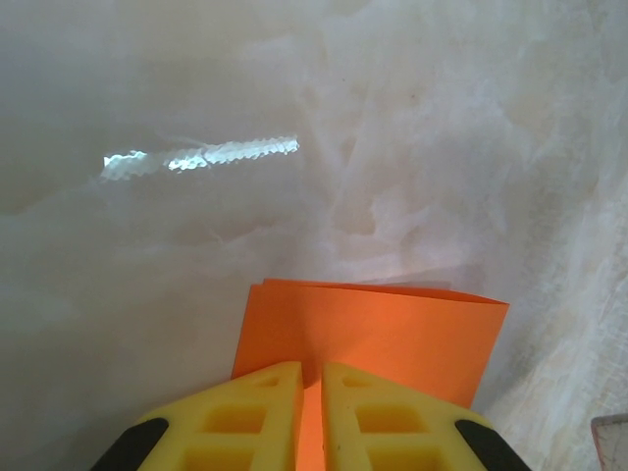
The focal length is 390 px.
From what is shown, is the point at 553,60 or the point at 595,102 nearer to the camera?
the point at 553,60

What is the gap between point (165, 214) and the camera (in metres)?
0.067

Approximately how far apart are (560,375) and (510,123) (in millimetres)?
175

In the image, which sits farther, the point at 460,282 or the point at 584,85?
the point at 584,85

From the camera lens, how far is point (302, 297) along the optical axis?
0.088 metres

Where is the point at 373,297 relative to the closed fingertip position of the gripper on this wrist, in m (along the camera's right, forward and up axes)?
(0.016, 0.008, 0.019)

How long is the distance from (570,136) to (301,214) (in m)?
0.135

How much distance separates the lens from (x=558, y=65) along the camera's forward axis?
0.136 m

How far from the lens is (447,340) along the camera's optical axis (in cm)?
12.9

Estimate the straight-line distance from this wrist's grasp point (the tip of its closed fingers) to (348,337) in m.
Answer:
0.015

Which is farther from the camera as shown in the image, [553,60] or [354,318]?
[553,60]

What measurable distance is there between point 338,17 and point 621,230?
0.240 m

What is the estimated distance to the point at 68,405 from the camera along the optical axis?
6.5cm

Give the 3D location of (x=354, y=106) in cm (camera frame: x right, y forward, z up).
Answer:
(1.0, 8.6, 3.0)

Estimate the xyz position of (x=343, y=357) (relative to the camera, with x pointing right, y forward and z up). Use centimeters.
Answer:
(1.0, 10.1, -3.1)

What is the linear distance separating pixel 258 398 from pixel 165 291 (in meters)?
0.026

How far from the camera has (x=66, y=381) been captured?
0.209ft

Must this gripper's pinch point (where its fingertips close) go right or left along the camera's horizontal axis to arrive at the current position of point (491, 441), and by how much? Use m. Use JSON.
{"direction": "right", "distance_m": 0.027}

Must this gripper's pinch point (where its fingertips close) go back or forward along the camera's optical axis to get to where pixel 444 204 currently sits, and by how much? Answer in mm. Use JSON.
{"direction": "forward", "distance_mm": 21}

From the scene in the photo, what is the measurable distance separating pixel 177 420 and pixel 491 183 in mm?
115

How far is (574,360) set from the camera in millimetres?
235

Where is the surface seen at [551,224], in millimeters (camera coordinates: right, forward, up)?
(106, 166, 6)

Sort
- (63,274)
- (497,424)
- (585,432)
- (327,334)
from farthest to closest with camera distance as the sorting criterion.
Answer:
1. (585,432)
2. (497,424)
3. (327,334)
4. (63,274)

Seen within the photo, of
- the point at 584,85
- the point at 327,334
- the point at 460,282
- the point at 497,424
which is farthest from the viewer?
the point at 497,424

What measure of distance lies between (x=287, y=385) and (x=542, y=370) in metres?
0.184

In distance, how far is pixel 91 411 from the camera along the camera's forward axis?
0.067 m

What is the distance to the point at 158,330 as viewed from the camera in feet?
0.234
